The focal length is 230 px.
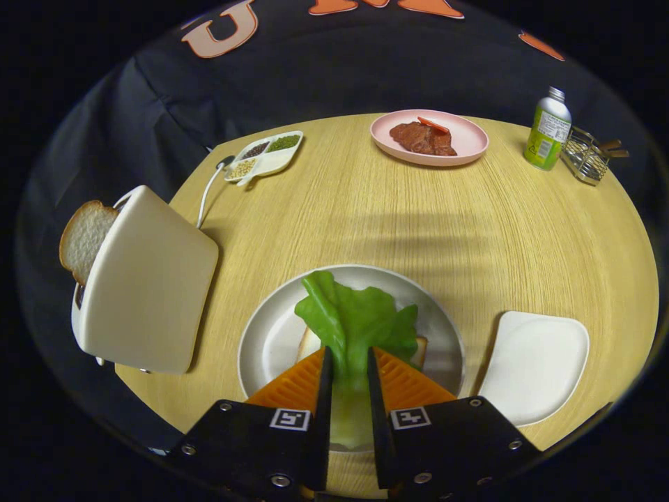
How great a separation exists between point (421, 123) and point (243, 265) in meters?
0.37

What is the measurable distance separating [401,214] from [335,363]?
0.643 ft

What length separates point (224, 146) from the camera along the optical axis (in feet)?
1.81

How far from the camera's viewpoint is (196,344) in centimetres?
22.5

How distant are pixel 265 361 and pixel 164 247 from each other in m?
0.16

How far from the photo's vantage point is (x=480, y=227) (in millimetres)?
218

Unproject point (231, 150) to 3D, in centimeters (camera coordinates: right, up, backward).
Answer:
(-27.8, 30.7, -50.8)

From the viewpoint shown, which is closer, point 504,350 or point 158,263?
point 504,350

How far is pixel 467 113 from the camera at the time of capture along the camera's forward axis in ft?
1.32

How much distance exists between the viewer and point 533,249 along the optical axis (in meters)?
0.18

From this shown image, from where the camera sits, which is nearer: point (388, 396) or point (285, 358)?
point (388, 396)

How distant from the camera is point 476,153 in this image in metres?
0.24

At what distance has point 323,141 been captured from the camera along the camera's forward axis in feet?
1.29

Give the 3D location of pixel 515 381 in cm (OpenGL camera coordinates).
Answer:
(15.5, -12.9, -11.7)

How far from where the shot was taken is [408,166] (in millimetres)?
299

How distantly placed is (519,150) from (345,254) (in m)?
0.39

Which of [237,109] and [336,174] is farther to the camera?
[237,109]

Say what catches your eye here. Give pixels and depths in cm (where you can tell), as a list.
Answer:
- square white tray (534,363)
- round wooden table (454,224): 22.9 cm
- round white plate (270,335): 19.6 cm
- green bottle (548,130)
- leafy greens (354,320): 15.6 cm
- wire rack (587,155)
